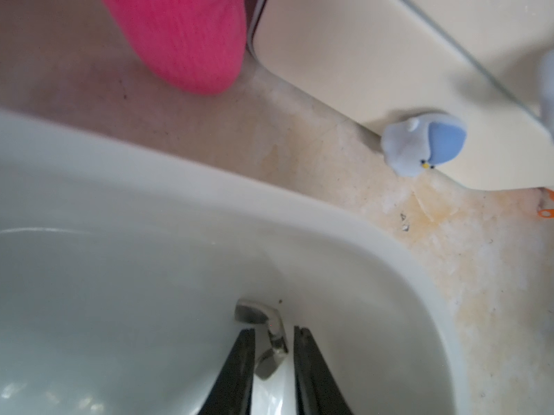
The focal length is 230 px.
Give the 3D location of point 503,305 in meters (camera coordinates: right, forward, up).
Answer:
(0.169, 0.170, -0.068)

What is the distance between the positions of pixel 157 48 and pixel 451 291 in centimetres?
19.5

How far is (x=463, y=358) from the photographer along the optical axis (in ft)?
0.501

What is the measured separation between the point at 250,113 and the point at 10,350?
0.378 ft

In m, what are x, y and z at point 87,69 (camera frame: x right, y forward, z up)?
(-0.069, 0.086, 0.047)

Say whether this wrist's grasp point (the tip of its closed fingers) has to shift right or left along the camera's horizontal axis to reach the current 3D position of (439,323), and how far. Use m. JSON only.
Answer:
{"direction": "right", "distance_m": 0.036}

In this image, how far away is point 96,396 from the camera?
0.082 meters

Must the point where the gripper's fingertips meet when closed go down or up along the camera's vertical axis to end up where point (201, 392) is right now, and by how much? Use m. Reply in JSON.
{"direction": "down", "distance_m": 0.020}

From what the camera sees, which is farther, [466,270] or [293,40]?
[466,270]

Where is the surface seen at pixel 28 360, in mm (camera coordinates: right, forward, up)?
(-81, 76, -47)

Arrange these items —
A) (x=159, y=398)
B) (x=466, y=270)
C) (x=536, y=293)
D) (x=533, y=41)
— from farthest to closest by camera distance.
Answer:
(x=536, y=293) → (x=466, y=270) → (x=159, y=398) → (x=533, y=41)

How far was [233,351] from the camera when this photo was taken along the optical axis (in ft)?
0.243

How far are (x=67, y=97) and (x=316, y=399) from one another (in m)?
0.122

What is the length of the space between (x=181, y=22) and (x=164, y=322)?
94mm

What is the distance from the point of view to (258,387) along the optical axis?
65mm

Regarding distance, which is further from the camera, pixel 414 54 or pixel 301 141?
pixel 301 141

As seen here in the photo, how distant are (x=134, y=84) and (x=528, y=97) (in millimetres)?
143

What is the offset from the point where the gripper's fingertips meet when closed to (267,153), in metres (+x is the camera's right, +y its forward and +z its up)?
(-0.006, 0.014, 0.075)

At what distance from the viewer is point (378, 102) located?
10.3 centimetres

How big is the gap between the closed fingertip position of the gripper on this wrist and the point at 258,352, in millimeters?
12

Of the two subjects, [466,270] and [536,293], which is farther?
[536,293]

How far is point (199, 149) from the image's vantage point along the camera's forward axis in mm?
99

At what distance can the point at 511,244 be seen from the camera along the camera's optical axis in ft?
0.576

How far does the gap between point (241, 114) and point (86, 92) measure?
0.186 ft

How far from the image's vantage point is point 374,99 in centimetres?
10.1

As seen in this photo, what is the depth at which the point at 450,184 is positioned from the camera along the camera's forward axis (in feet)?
0.502

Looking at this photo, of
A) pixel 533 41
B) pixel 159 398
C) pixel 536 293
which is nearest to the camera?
pixel 533 41
